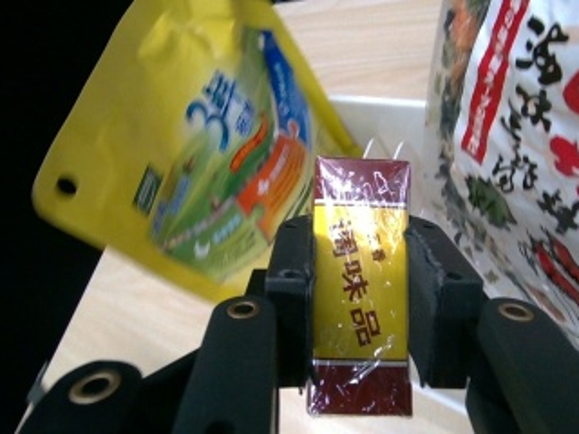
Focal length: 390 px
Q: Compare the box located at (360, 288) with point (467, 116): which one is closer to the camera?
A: The box located at (360, 288) is closer.
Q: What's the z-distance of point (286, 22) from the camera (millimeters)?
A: Somewhere near 459 millimeters.
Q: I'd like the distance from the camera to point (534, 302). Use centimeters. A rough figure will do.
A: Approximately 18 centimeters.
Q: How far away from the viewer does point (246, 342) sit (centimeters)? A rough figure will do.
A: Its depth is about 6 centimeters.
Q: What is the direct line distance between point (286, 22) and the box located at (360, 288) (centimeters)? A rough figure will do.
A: About 44 centimeters, straight-line.
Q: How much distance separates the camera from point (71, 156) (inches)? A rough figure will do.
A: 5 inches.
